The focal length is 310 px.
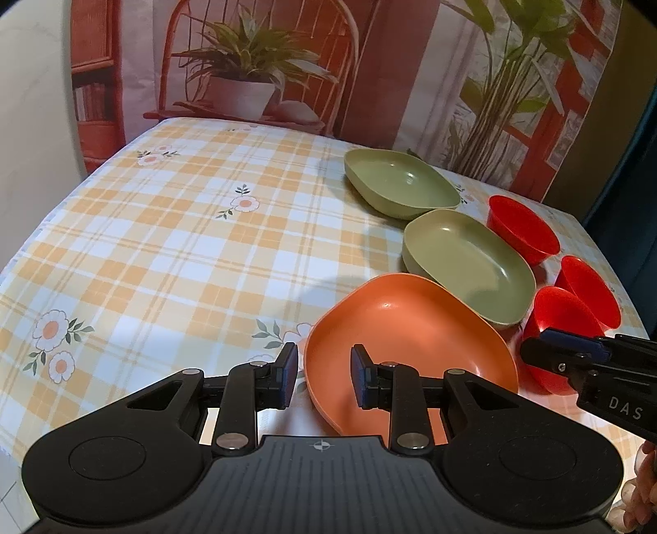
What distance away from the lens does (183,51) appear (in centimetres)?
47.4

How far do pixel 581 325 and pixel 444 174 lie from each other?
1.189ft

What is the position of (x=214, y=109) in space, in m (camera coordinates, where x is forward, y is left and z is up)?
(0.575, 0.238, 0.370)

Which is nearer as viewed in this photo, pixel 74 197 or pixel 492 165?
pixel 74 197

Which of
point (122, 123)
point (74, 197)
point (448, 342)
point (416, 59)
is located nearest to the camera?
point (448, 342)

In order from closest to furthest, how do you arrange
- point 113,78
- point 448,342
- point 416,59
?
point 448,342, point 416,59, point 113,78

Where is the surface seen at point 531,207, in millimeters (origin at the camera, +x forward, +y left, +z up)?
(520, -435, 146)

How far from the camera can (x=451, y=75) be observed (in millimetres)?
465

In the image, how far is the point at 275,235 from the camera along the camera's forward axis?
11.93 inches

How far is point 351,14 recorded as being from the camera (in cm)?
40.6

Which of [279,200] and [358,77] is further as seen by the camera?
[358,77]

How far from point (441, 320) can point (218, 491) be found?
237mm

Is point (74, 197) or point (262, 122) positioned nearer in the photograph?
point (74, 197)

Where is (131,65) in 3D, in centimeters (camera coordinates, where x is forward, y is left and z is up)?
(48.3, 44.8, 49.7)

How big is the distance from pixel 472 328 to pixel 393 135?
493 millimetres

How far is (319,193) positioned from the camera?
1.209ft

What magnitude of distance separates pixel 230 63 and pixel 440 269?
56.4 centimetres

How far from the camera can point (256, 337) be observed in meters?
0.222

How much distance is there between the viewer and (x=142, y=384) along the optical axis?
0.575 feet

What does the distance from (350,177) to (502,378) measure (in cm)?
28.4

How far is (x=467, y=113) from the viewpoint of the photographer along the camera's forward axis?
0.515m

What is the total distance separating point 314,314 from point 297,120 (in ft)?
1.636

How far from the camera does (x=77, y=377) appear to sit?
6.36 inches
